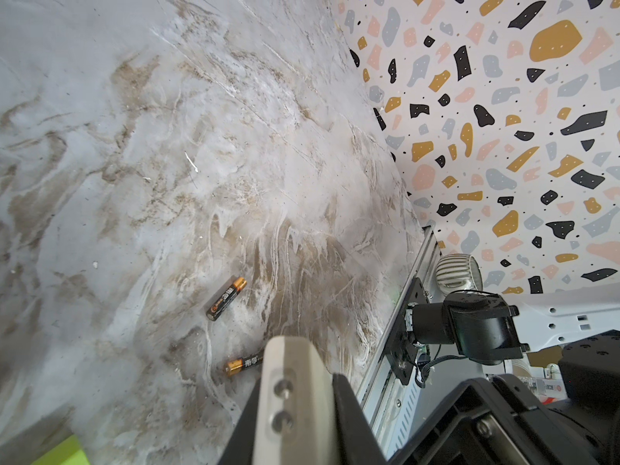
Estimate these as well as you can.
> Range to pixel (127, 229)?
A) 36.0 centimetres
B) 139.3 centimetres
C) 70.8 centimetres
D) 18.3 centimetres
D
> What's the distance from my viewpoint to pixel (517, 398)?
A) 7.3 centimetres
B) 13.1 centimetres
B
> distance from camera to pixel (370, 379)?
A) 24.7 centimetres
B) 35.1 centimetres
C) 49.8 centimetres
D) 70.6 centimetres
B
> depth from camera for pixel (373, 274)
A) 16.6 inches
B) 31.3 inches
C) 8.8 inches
A
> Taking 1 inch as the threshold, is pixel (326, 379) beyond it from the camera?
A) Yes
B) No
A
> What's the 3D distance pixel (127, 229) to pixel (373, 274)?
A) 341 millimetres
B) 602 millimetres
A
